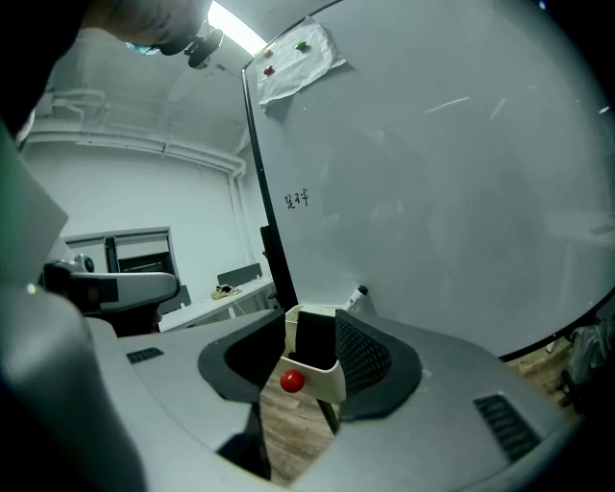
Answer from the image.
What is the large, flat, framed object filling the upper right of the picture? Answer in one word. Whiteboard
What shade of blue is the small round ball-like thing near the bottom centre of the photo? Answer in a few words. It's red, not blue.
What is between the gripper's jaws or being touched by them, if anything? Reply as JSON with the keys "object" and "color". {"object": "open container", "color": "off-white"}
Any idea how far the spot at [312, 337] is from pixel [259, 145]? approximately 35.9 centimeters
